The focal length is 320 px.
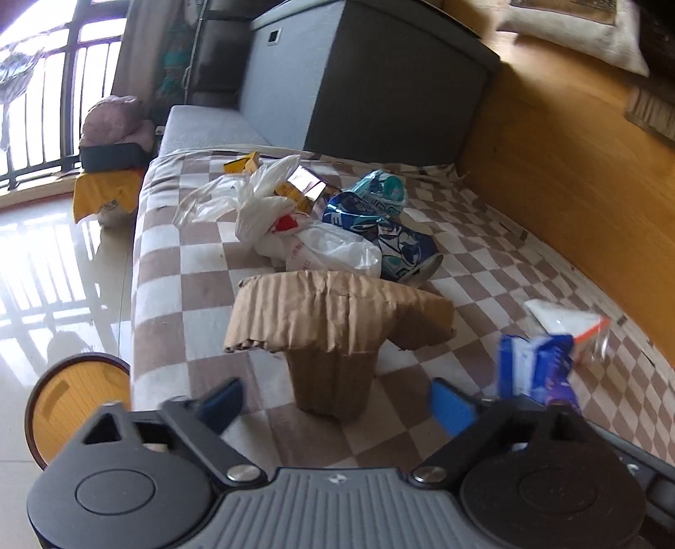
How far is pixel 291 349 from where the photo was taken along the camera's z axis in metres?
0.131

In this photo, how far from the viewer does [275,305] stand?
14.3 centimetres

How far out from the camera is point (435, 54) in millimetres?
399

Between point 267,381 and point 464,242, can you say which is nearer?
point 267,381

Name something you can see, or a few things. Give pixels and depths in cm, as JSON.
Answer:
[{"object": "round wooden-topped bin lid", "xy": [78, 406], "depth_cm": 43.2}, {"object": "teal-and-white crumpled packet", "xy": [382, 186], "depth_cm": 32.8}, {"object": "white plastic bag", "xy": [333, 249], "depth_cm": 22.6}, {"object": "brown-and-white checked bed cover", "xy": [203, 270], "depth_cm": 22.1}, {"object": "dark grey cabinet", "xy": [380, 85], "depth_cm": 41.8}, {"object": "crumpled blue foil wrapper", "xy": [359, 211], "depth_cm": 25.1}]

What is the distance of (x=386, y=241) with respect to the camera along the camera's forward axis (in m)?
0.226

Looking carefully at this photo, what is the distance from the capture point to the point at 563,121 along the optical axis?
37.7cm

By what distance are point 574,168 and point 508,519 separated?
58.6 cm

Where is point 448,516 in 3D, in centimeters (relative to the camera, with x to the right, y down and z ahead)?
(2.1, 3.9, 4.7)

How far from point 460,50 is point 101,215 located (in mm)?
1355

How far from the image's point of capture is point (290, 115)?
49.2 cm

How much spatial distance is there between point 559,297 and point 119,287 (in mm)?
1180

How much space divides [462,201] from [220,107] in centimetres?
88.9

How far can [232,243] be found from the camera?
25.8 cm

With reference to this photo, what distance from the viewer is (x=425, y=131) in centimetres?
51.6

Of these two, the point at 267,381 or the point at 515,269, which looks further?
the point at 515,269

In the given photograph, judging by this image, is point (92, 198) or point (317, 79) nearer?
point (317, 79)

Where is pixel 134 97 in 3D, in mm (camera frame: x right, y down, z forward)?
(-902, -939, 946)
